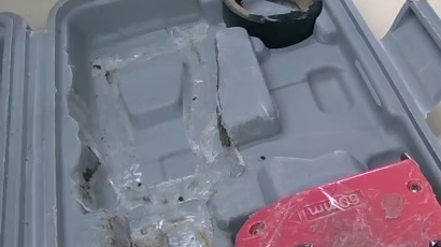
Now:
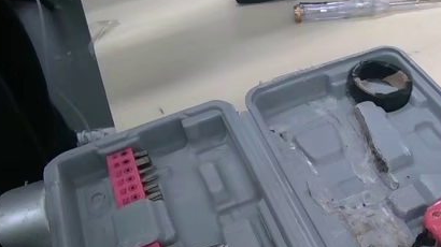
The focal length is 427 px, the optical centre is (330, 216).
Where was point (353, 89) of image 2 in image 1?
[223, 8]
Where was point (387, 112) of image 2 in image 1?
[271, 47]
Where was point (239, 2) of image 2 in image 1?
out of view
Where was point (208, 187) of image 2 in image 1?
out of view
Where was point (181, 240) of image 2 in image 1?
out of view
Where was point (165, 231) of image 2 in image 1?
out of view
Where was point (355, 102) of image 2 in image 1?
[230, 30]
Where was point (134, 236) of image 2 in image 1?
out of view
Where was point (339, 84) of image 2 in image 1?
out of view
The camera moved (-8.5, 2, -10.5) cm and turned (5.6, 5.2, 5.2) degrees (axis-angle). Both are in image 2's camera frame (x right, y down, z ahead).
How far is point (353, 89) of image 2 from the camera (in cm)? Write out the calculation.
Same point in image 1: (223, 8)
Lens distortion: small
With the camera's turn undone = (223, 8) rotated by (-5.6, -5.2, -5.2) degrees = (170, 64)
Shift in x = 170 − 353 = -183 px
Pixels from centre = 170 − 330 = -160 px
Depth = (focal length × move right − pixels from centre × move ahead) ÷ shift = (427 × (-8.5) − (-160) × (-10.5)) ÷ (-183) = (-3629.5 − 1680) ÷ (-183) = -5309.5 ÷ (-183) = 29.0 cm
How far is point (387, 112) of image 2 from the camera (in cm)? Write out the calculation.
Same point in image 1: (271, 47)
Lens distortion: small
With the camera's turn undone = (271, 47) rotated by (-5.6, -5.2, -5.2) degrees = (220, 99)
Shift in x = 220 − 387 = -167 px
Pixels from centre = 220 − 330 = -110 px
Depth = (focal length × move right − pixels from centre × move ahead) ÷ shift = (427 × (-8.5) − (-110) × (-10.5)) ÷ (-167) = (-3629.5 − 1155) ÷ (-167) = -4784.5 ÷ (-167) = 28.6 cm
